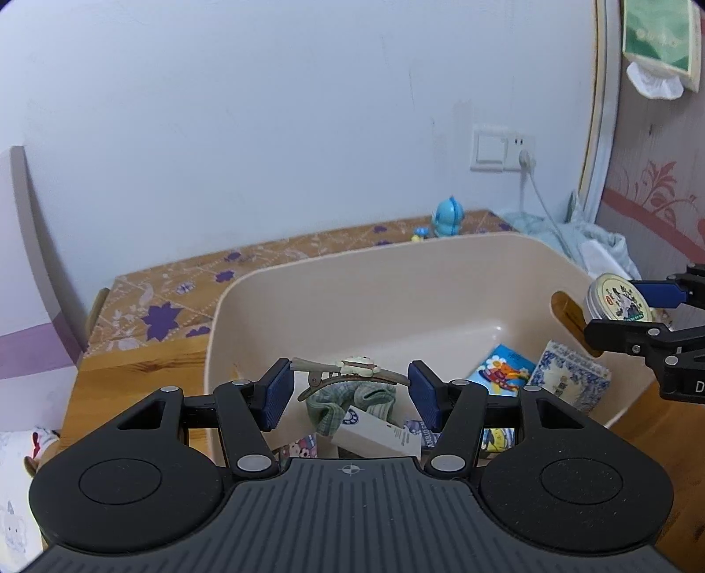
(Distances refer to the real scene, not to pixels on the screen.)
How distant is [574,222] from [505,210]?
212 mm

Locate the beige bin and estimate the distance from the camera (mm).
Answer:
(334, 282), 275 mm

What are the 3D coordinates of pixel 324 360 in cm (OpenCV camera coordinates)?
(-2.6, 6.9, 31.5)

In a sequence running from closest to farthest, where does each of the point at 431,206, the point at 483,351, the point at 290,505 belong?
the point at 290,505 < the point at 483,351 < the point at 431,206

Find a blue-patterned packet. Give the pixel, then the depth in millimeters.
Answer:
(568, 381), 208 millimeters

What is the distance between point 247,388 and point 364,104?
48.6 cm

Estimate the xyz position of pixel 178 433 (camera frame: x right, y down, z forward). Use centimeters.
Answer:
(-4.4, 3.7, 7.0)

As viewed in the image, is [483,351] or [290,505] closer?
[290,505]

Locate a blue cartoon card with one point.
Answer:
(500, 370)

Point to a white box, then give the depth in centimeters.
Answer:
[373, 434], 20.6 centimeters

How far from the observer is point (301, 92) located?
423 mm

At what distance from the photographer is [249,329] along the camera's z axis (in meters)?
0.26

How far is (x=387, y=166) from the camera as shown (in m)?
0.54

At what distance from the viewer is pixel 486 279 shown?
0.32 meters

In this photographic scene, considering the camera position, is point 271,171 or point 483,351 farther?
point 271,171

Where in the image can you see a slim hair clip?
[348,371]

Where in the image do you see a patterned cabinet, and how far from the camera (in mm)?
[175,291], 437 mm

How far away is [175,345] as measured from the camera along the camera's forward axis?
351 mm

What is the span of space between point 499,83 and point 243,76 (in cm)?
45.8

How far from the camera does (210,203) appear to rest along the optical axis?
0.48 metres

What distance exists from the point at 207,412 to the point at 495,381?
0.837 ft

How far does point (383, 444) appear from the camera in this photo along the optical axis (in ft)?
0.66

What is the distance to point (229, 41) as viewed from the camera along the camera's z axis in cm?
34.2
